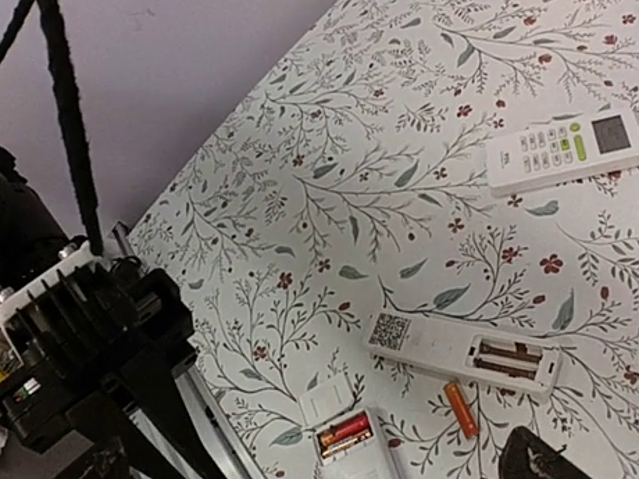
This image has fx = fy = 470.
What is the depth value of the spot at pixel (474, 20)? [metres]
The depth is 0.519 metres.
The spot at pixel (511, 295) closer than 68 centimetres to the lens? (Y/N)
Y
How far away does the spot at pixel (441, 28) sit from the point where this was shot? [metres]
The spot at pixel (441, 28) sits about 0.547 metres away.
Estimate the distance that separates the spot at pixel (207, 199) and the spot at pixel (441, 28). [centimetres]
It's about 38.5 centimetres.
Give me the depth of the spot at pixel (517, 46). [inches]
18.0 inches or so.
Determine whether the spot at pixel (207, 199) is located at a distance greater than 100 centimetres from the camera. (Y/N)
N
